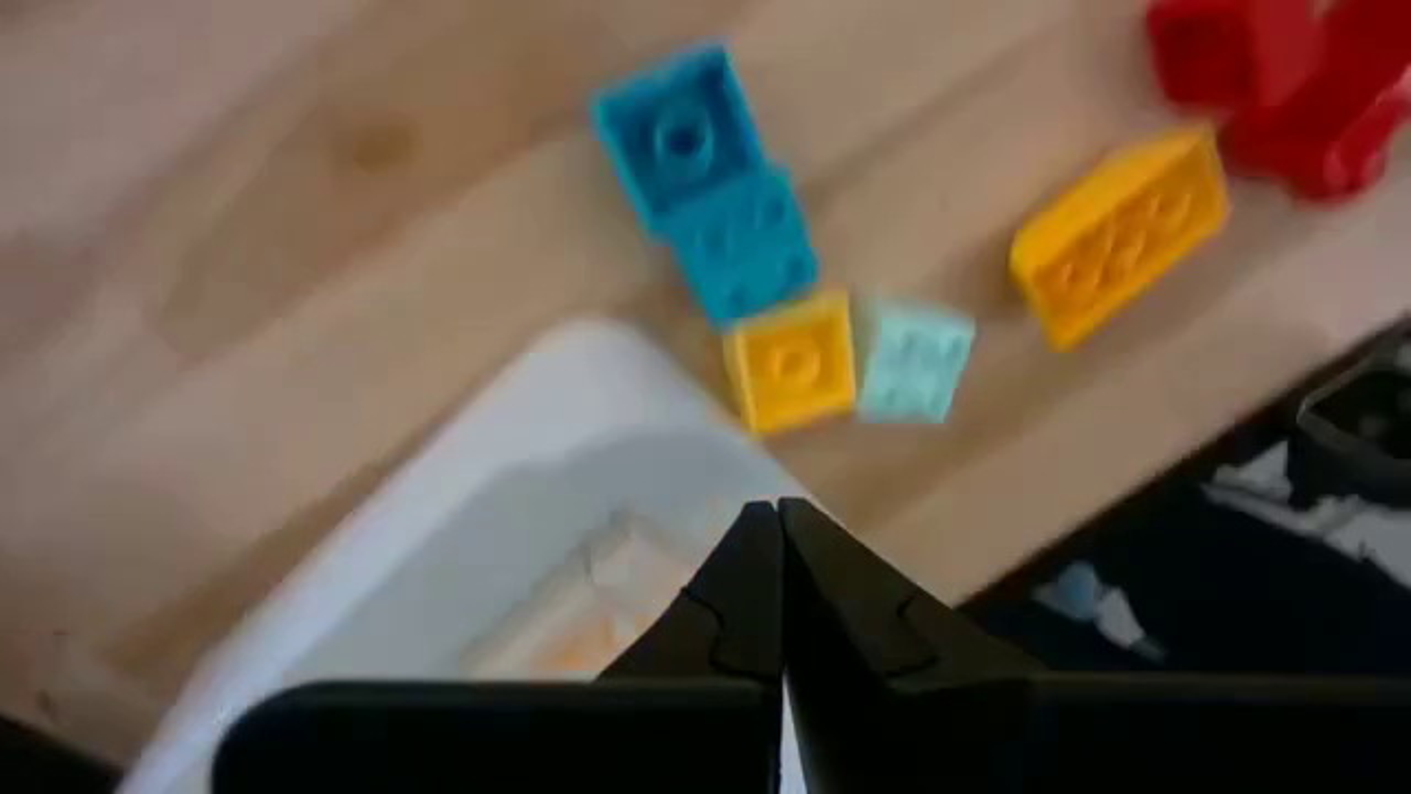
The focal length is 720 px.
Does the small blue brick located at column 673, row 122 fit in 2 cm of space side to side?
No
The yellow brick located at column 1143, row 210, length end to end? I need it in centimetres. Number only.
6.6
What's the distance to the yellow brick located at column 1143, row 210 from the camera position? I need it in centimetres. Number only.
20.4
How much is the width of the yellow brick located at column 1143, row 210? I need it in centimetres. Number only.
3.7
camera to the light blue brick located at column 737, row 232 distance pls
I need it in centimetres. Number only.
17.4
